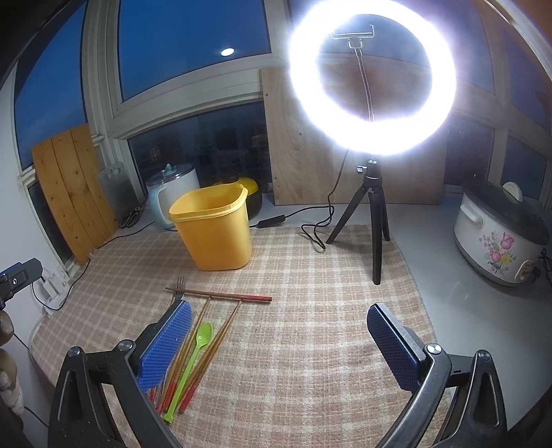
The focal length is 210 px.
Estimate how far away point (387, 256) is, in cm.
39.7
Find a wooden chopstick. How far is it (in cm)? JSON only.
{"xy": [250, 297], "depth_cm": 35.1}
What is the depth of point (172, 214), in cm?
33.8
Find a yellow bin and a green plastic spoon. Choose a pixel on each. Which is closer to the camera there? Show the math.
Yellow bin: pixel (209, 218), depth ≈ 33.3 cm
Green plastic spoon: pixel (204, 335), depth ≈ 29.3 cm
Depths: 29.3 < 33.3
Answer: green plastic spoon
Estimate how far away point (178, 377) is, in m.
0.236
